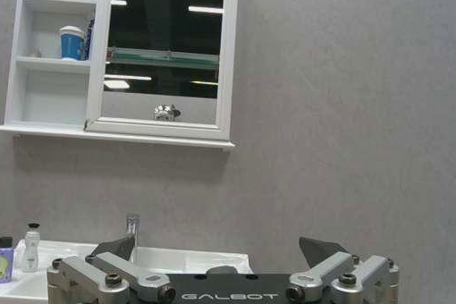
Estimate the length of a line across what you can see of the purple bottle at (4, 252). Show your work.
Physical size: about 12.3 cm
Opposite edges: (1, 282), (6, 236)
Apparent size = sqrt((6 - 1)^2 + (282 - 236)^2) = 46 px
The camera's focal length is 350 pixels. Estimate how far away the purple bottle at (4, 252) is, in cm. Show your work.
Distance = focal length * physical size / apparent size = 350 * 12.3 / 46 = 93.6 cm
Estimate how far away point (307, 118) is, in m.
1.26
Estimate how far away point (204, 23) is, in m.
1.20
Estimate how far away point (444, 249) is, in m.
1.25
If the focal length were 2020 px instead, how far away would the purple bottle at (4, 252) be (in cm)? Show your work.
Distance = focal length * physical size / apparent size = 2020 * 12.3 / 46 = 540.1 cm
